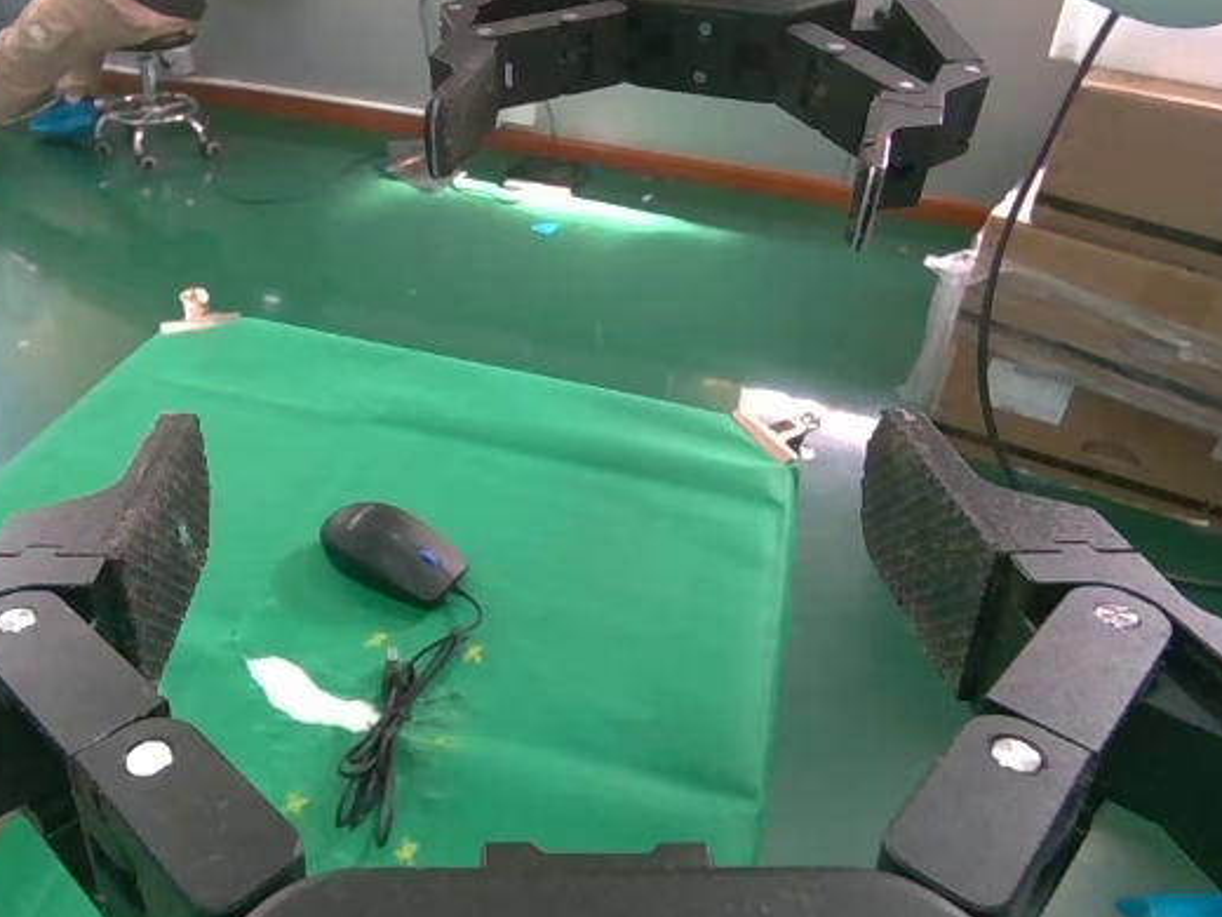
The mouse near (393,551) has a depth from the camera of 683 mm.
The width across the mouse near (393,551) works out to 55 mm.
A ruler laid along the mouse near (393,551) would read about 103 mm.
